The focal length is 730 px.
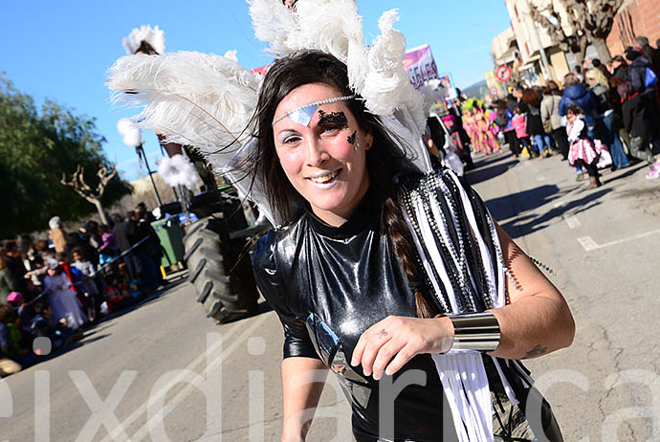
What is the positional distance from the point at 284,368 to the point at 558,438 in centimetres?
81

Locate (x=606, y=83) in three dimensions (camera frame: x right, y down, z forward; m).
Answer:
(5.04, -2.50, 13.30)

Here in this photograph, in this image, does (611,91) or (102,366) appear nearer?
(102,366)

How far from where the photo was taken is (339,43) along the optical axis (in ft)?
6.81

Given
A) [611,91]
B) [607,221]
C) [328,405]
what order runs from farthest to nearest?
[611,91] → [607,221] → [328,405]

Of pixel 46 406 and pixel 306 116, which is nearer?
pixel 306 116

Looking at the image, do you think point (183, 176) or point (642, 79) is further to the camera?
point (642, 79)

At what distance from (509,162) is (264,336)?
15212 millimetres

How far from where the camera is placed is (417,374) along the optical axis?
6.23 ft

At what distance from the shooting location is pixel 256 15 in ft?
7.24

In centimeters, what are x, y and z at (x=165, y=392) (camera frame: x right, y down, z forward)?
(-158, 164, 693)

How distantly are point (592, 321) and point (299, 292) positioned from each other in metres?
4.22

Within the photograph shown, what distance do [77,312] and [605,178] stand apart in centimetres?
990

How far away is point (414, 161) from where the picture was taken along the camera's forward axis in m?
2.07

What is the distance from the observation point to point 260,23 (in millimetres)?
2195

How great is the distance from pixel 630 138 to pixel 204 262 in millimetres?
7968

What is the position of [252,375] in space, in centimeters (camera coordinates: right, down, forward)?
(-73, 144, 678)

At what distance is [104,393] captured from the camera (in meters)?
7.86

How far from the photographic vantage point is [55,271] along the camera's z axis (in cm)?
1371

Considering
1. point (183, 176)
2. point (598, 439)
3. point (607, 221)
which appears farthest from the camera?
point (607, 221)

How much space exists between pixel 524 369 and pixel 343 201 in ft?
2.23

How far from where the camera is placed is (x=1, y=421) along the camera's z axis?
25.5 ft

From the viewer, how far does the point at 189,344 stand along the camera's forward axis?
29.5 ft
